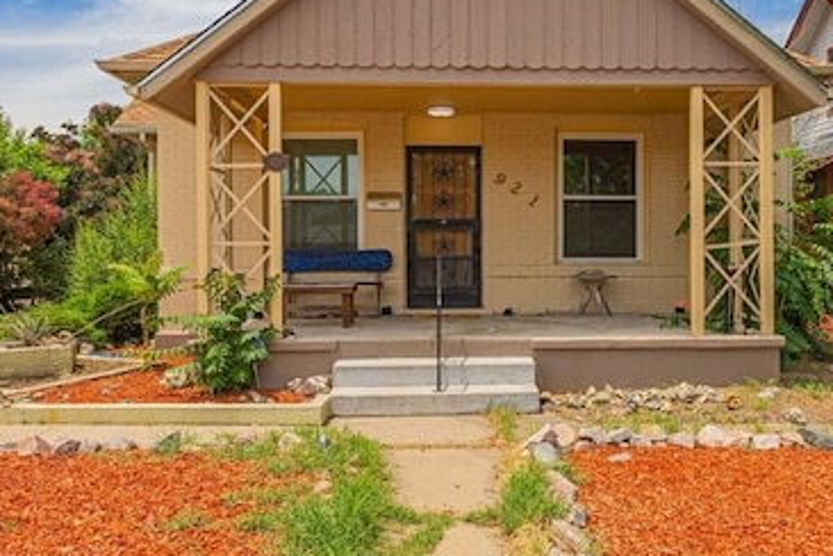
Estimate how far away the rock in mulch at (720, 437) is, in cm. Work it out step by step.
Endpoints: (696, 436), (750, 435)
Actual size ≈ 38.0 cm
Size in the image = √((750 − 696)² + (436 − 435)²) = 54 px
Focal length ≈ 740 px
Distance = focal length × actual size / size in the image = 740 × 38.0 / 54 = 520.7 cm
